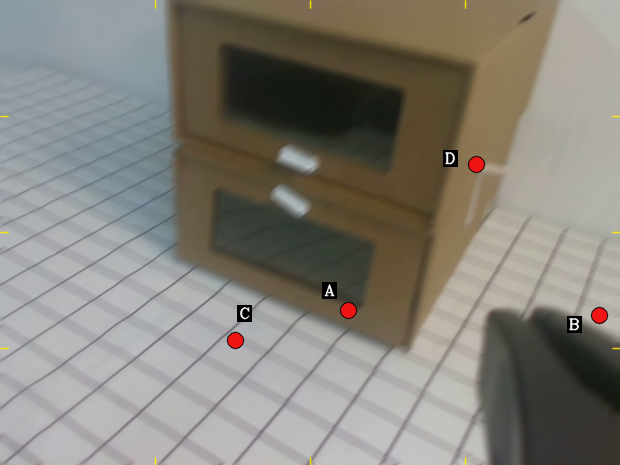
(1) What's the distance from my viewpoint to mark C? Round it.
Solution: 23 inches
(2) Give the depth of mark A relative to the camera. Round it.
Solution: 23 inches
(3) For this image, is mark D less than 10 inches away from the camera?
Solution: no
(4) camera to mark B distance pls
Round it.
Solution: 26 inches
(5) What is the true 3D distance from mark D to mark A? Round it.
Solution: 7 inches
